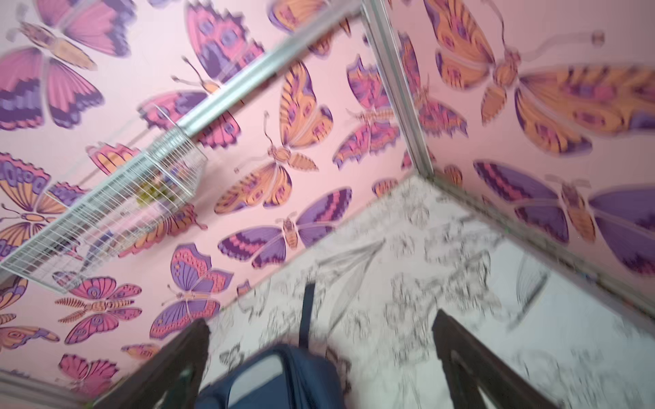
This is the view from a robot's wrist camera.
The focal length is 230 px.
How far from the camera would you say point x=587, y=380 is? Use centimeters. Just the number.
25
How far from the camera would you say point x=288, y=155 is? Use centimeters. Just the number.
55
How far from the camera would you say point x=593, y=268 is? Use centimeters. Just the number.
32
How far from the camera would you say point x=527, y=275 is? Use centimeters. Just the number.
34
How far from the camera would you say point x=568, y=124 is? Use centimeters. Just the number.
25
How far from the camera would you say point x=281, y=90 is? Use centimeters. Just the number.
48
